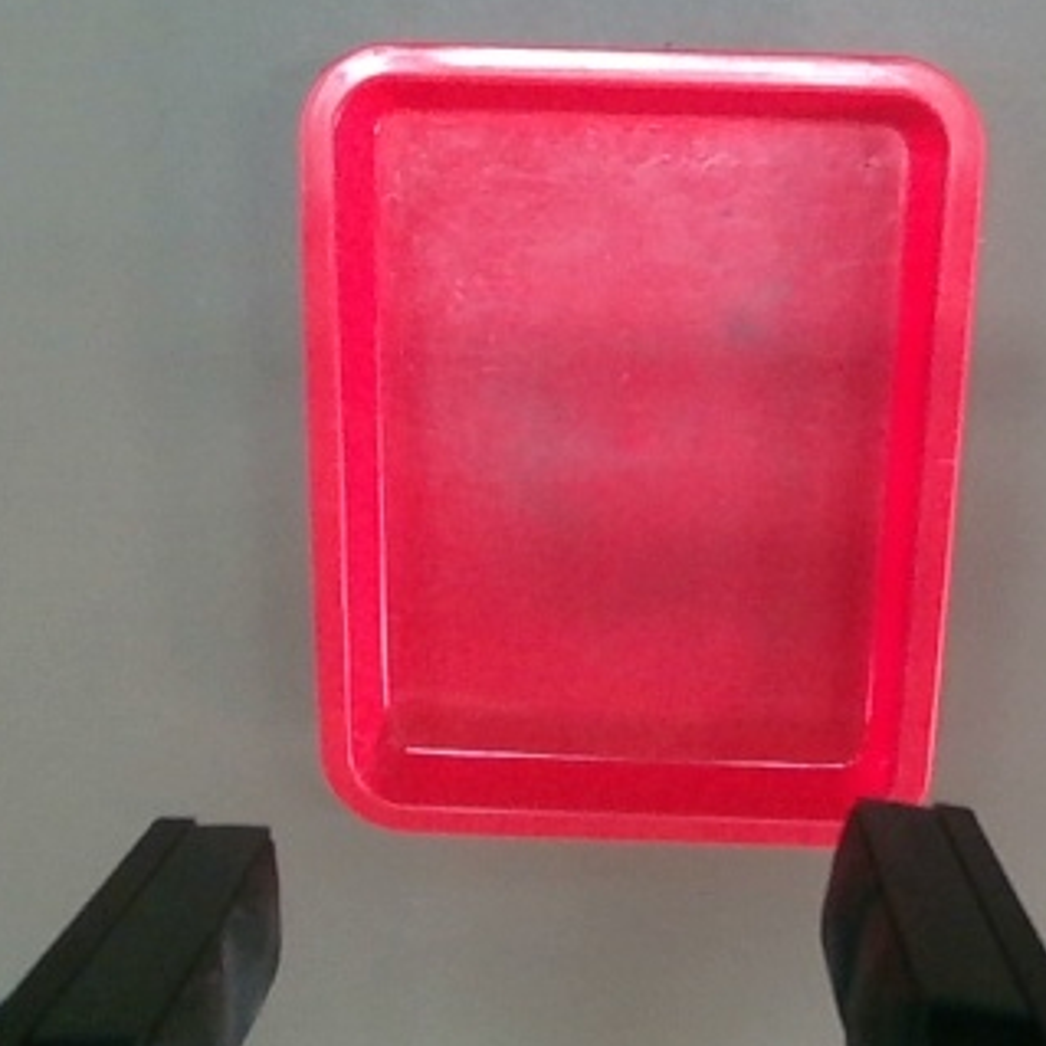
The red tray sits 53cm from the camera.
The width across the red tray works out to 26cm.
